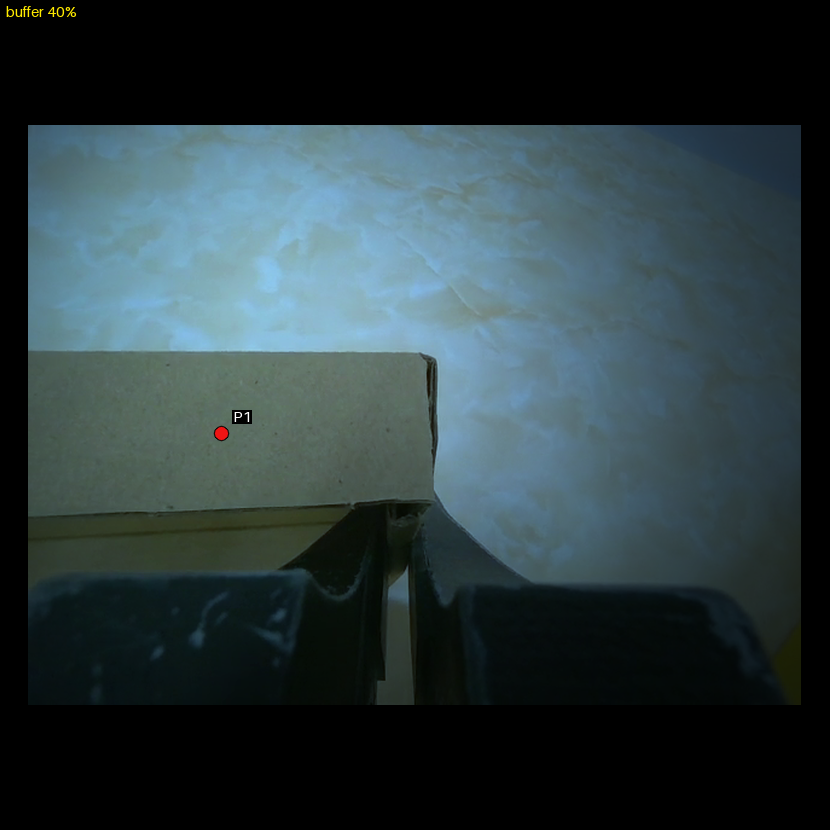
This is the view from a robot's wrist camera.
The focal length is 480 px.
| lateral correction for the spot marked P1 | Left. |
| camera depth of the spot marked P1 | 3.4 inches. |
